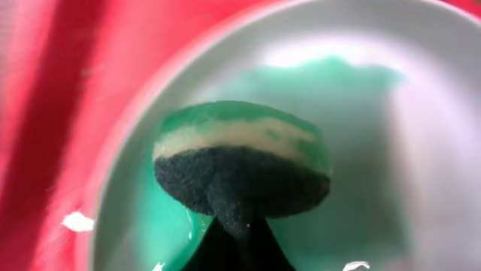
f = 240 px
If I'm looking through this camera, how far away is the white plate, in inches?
The camera is 3.9 inches from the white plate.
